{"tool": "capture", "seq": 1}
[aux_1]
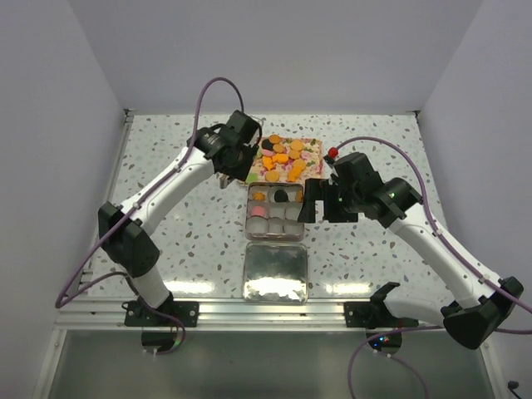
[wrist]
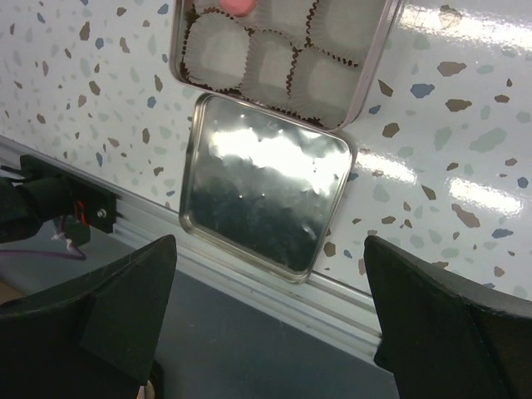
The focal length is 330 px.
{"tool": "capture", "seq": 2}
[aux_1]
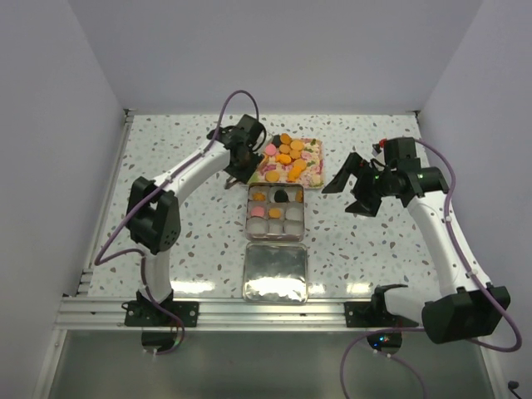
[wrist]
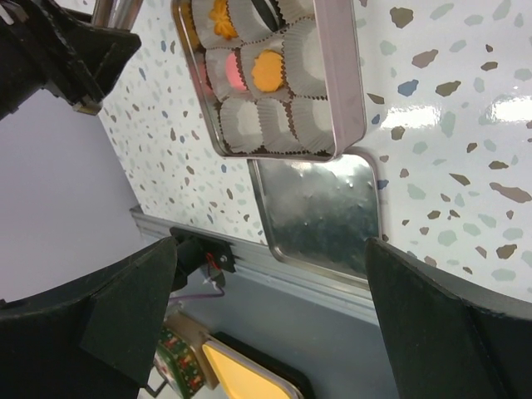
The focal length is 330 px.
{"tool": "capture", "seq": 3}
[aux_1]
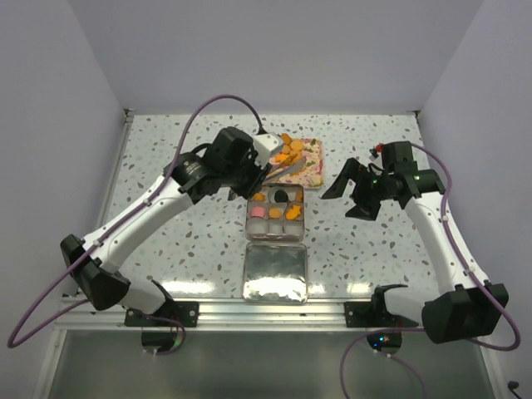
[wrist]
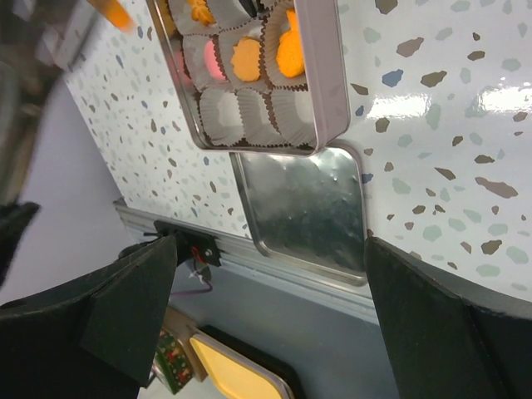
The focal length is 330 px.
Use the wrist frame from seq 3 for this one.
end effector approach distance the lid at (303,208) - 18 cm
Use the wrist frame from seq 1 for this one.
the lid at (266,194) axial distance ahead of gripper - 17 cm
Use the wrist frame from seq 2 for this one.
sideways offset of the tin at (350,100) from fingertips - right: 7 cm
